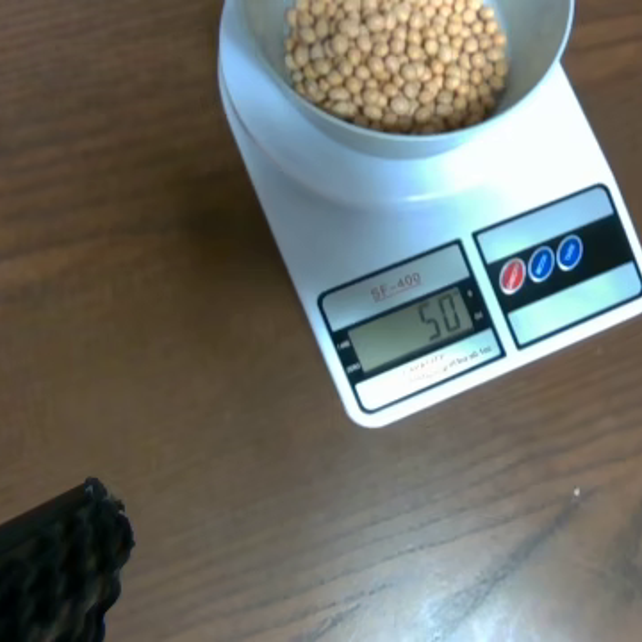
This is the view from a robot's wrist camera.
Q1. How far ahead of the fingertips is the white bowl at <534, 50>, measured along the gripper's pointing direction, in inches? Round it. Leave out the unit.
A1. 7

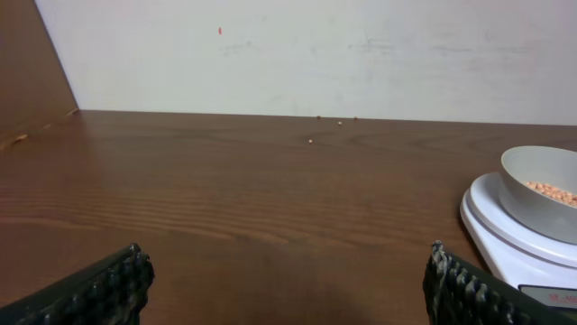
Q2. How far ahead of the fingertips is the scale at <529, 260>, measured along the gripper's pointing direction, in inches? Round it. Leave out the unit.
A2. 5

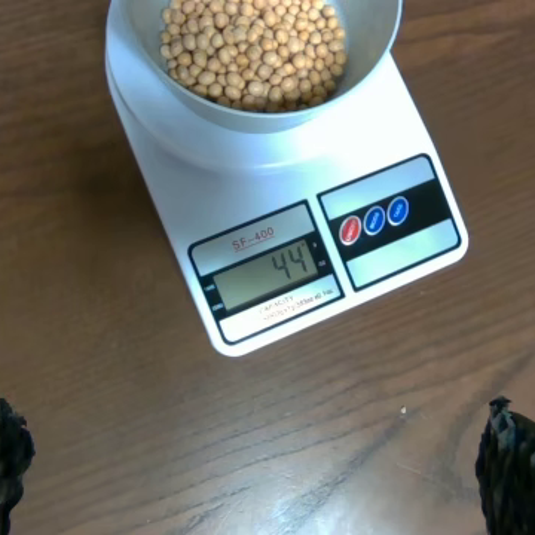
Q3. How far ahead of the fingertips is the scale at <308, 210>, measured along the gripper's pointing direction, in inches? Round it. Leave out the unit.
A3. 7

